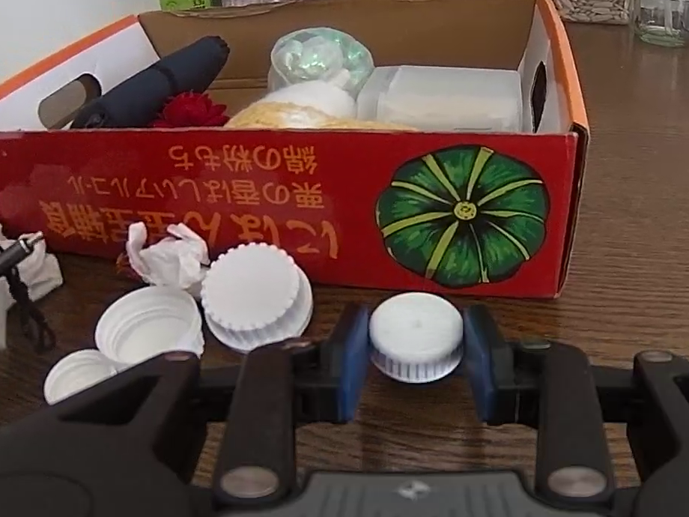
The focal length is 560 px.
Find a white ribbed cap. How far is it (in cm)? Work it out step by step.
Position in the image: (417, 339)
Edges: (416, 292), (416, 384)
Apparent size = 384 − 292 = 92 px
True size ≈ 2.4 cm
Distance = focal length × true size / apparent size = 560 × 2.4 / 92 = 14.6 cm
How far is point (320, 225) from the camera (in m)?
0.202
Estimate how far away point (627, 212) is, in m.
0.258
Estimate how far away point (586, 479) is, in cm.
5.7
